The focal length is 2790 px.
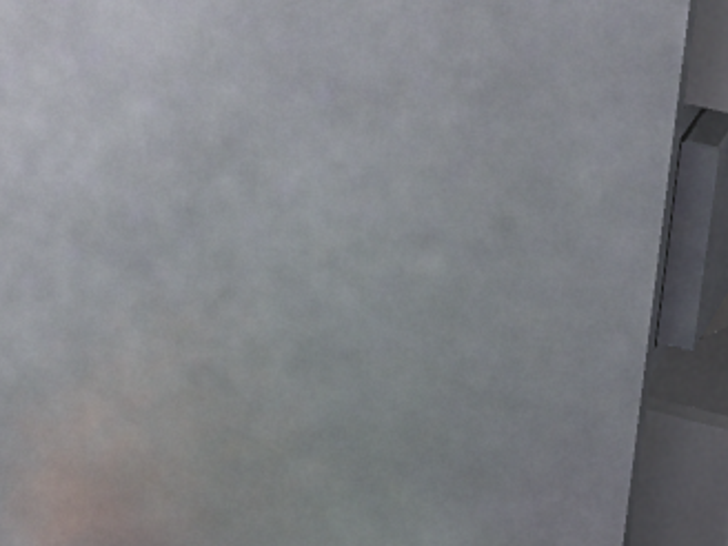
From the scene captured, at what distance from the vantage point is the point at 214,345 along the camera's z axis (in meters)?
0.93

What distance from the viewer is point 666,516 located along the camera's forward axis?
91.4 cm

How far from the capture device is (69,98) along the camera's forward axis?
0.91m

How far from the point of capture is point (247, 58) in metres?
0.88

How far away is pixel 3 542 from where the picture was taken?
3.302 feet

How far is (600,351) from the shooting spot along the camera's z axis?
2.873ft
